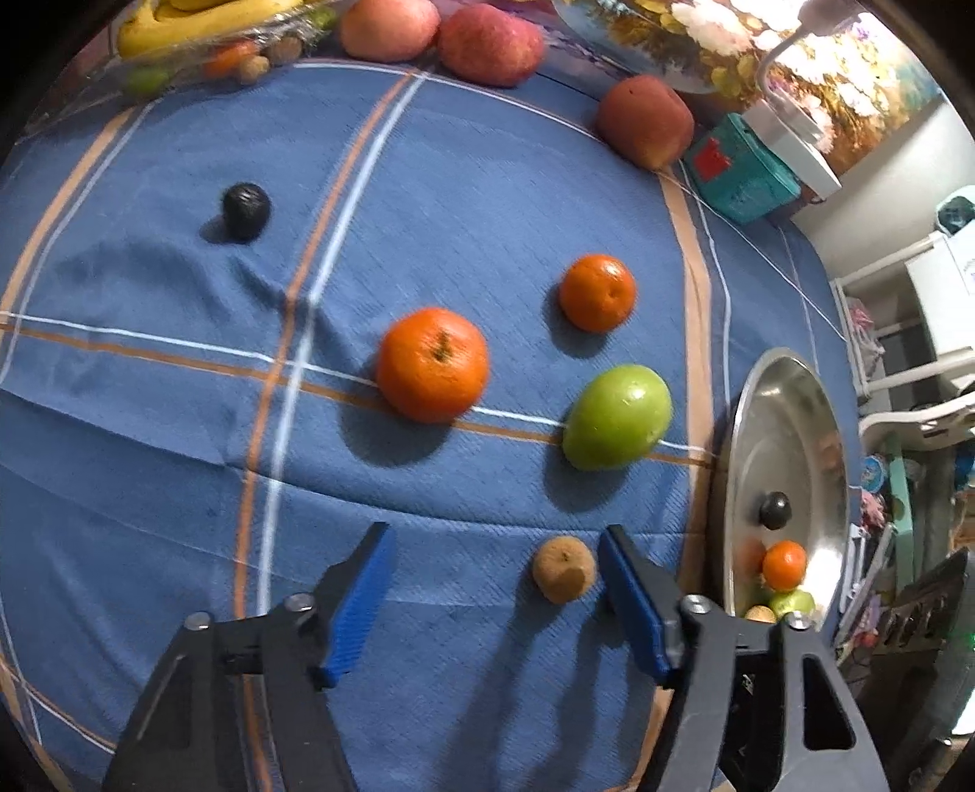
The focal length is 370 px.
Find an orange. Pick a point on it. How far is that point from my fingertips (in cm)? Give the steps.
Where the fingertips would meet: at (492, 525), depth ≈ 13.1 cm
Orange: at (431, 367), depth ≈ 11.4 cm
Forward = object depth − fingertip depth = 11.4 − 13.1 = -1.7 cm
Right of the fingertips ≈ -1.9 cm
Down from the fingertips ≈ -5.4 cm
Straight-line distance = √(forward² + right² + down²) = √((-1.7)² + (-1.9)² + (-5.4)²) = 6.0 cm
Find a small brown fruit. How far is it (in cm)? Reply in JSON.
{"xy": [563, 565], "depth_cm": 13.2}
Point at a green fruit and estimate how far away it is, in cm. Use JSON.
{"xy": [624, 410], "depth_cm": 13.6}
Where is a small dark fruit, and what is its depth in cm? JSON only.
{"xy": [245, 201], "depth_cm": 10.8}
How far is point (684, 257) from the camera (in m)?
0.207
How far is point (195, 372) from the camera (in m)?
0.109
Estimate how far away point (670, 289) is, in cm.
19.6
